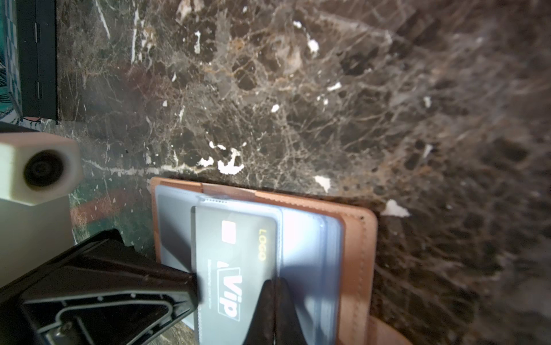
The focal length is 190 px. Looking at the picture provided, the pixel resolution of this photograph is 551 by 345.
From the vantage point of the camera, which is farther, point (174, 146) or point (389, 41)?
point (174, 146)

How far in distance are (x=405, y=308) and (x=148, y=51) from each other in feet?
0.720

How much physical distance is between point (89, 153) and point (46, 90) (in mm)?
159

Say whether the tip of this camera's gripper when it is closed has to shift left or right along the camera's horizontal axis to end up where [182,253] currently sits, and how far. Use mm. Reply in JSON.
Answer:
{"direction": "left", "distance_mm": 64}

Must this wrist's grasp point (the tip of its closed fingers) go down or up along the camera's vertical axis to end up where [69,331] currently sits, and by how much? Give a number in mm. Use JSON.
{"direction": "down", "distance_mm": 27}

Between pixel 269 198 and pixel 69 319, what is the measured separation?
4.82 inches

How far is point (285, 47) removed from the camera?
0.089m

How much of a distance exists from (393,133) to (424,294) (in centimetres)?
5.5

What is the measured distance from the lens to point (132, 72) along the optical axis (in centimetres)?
17.1

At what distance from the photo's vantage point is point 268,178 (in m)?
0.101

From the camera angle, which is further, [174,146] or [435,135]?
[174,146]

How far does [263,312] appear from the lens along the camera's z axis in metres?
0.071

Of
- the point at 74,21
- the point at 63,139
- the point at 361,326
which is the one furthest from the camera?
the point at 74,21

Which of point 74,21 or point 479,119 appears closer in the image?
point 479,119

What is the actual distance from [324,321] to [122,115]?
9.09 inches

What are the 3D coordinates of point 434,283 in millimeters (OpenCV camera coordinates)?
(56, 34, 67)

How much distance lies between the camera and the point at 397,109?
6.8 centimetres

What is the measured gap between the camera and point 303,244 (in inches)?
3.40

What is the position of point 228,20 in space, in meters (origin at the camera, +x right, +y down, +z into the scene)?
(-0.025, -0.081, 0.107)

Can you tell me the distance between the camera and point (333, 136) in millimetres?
81

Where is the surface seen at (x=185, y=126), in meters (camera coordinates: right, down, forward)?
(-0.061, -0.033, 0.136)

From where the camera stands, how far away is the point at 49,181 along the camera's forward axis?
0.365 feet

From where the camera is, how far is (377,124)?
72mm

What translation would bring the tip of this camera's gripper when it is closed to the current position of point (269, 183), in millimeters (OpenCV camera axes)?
(-2, -48, 6)

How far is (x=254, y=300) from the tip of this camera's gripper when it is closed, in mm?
16

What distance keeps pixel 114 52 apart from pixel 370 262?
0.264 meters

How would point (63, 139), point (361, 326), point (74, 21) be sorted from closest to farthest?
point (361, 326) < point (63, 139) < point (74, 21)
